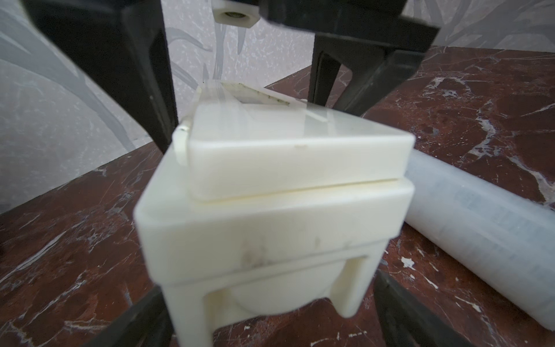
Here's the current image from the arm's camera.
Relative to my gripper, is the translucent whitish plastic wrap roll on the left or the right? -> right
